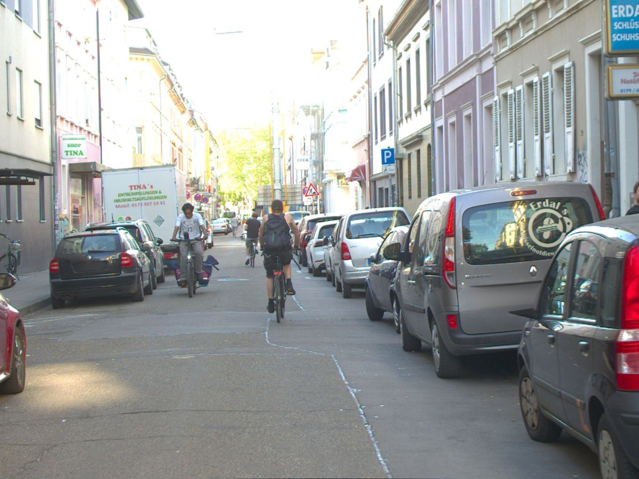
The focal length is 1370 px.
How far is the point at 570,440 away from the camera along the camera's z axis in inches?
365

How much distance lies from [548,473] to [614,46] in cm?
1356

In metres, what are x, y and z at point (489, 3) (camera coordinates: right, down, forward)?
(4.08, -5.62, 32.78)

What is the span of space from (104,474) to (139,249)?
689 inches

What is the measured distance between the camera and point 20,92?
1445 inches

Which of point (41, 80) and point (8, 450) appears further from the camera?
point (41, 80)

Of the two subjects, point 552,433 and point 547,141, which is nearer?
point 552,433

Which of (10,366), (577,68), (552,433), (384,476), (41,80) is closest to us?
(384,476)

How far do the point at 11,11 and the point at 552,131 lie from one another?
16.4 m

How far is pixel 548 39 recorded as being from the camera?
25818 millimetres

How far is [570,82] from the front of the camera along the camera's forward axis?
2418cm

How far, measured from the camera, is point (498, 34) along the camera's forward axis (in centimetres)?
3191

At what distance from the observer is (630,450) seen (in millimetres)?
6844

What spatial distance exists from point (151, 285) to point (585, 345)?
756 inches

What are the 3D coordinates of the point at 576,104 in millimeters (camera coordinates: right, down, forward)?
(4552, -2369, 24160)

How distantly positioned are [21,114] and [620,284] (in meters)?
31.3

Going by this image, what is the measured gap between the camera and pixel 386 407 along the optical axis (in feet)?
36.3

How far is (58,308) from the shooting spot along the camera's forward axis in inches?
1020

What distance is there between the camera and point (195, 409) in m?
10.9

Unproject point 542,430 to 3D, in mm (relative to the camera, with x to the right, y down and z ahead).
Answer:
(1528, 1298, 9359)

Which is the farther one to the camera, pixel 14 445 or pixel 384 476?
pixel 14 445

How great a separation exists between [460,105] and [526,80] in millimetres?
9429

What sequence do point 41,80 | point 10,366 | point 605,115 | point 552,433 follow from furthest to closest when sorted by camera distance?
point 41,80
point 605,115
point 10,366
point 552,433
